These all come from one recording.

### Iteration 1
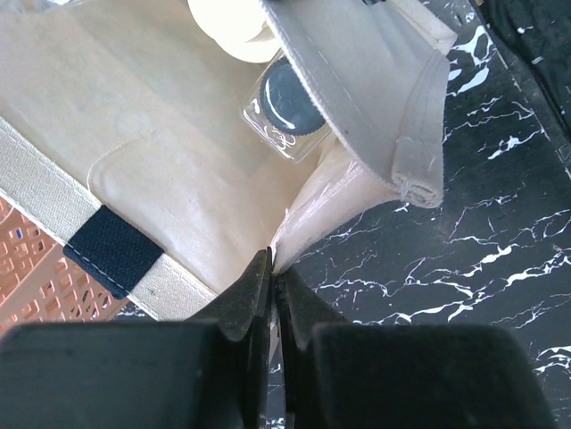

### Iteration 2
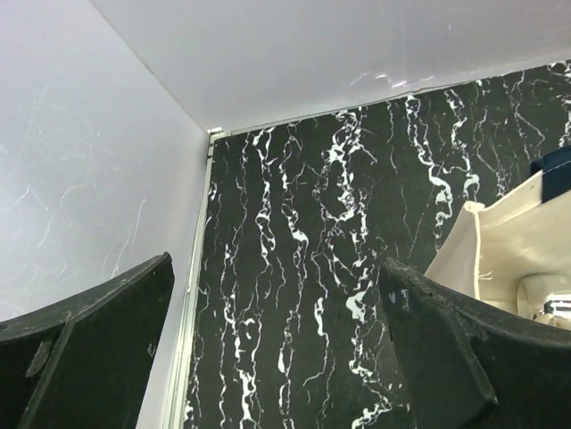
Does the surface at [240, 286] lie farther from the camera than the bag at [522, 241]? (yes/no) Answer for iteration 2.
yes
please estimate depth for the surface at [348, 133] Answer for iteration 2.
60.3 cm
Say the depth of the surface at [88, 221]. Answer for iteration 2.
44.7 cm
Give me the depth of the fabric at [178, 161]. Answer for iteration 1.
19.7 cm
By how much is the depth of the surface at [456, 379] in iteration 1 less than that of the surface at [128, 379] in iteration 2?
7.5 cm
